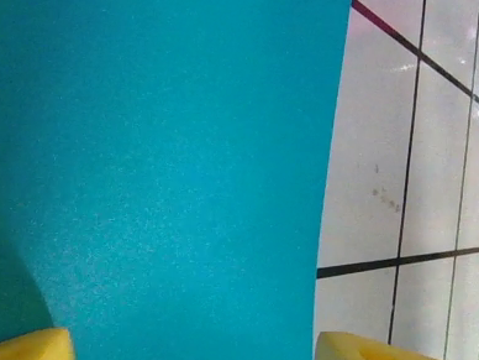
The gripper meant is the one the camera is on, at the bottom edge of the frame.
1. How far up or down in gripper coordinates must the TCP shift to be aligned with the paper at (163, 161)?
27 millimeters up.
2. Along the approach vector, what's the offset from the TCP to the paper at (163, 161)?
Approx. 31 millimeters.
